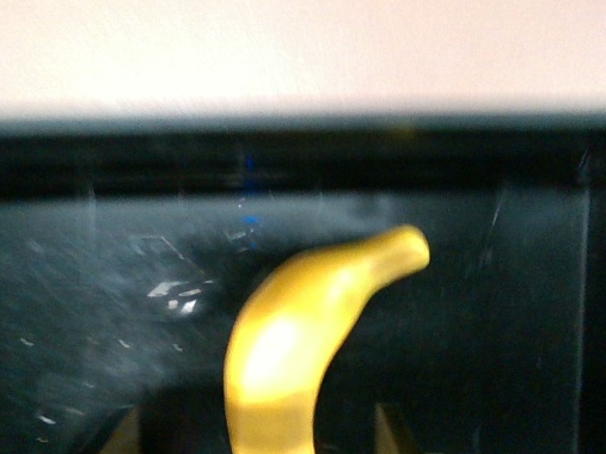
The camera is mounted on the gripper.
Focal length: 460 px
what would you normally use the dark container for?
holding or storing things
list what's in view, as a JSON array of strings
["yellow banana", "black tray or bin", "pale pinkish surface", "gripper tips"]
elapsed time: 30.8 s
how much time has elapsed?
The elapsed time is 30.8 s.
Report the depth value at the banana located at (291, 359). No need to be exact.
That's 6 inches.
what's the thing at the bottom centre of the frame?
a yellow banana, possibly a toy
